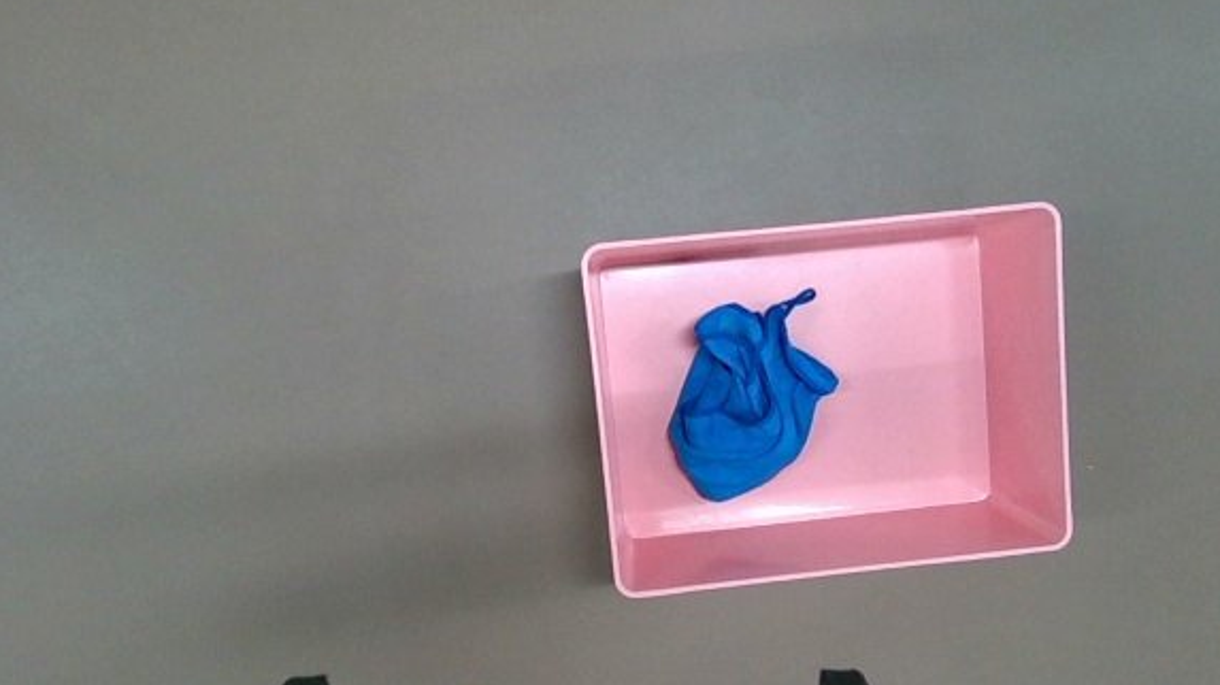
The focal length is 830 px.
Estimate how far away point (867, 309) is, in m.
0.646
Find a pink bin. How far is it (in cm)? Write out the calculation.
Position in the image: (935, 460)
Edges: (598, 422), (1062, 379)
Size in the image = √((1062 − 598)² + (422 − 379)²) = 466 px
Physical size ≈ 33.6 cm
Depth = focal length × physical size ÷ size in the image = 830 × 33.6 ÷ 466 = 59.8 cm
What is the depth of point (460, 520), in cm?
65.4
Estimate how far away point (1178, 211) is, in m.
0.644
